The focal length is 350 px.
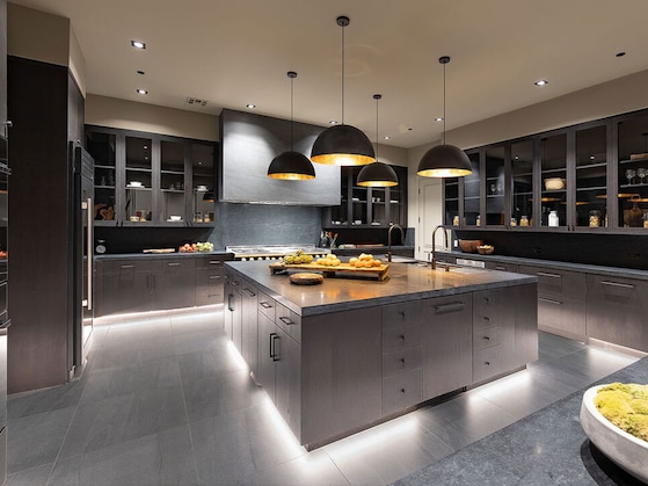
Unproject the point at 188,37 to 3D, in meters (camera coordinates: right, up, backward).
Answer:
(-1.27, 1.93, -3.30)

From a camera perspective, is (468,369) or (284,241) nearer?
(468,369)

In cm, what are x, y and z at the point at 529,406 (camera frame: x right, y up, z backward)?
(152, -121, -250)

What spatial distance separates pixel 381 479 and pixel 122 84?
5.03 m

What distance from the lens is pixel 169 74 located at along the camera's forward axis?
413 centimetres

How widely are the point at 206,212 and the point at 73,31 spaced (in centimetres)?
284

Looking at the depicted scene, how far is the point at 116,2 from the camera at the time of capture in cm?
283

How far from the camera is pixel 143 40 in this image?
3378 millimetres

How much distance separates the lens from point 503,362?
110 inches

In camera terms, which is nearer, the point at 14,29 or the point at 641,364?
the point at 641,364

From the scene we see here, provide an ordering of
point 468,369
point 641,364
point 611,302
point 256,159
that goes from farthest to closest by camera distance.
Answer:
point 256,159 > point 611,302 > point 468,369 > point 641,364

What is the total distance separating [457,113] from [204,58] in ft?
11.8

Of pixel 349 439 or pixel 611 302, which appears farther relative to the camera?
pixel 611 302

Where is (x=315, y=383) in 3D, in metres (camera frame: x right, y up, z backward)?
(-0.04, -0.79, -1.96)

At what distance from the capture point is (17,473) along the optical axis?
193 cm

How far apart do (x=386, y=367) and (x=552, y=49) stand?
3.42m

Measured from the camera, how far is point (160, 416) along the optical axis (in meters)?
2.47

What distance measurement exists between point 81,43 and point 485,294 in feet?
14.5

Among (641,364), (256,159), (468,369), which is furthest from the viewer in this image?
(256,159)

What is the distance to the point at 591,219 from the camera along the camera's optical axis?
4021 millimetres

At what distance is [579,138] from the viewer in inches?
164

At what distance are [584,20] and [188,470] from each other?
4.37m

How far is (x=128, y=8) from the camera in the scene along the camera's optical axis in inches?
114
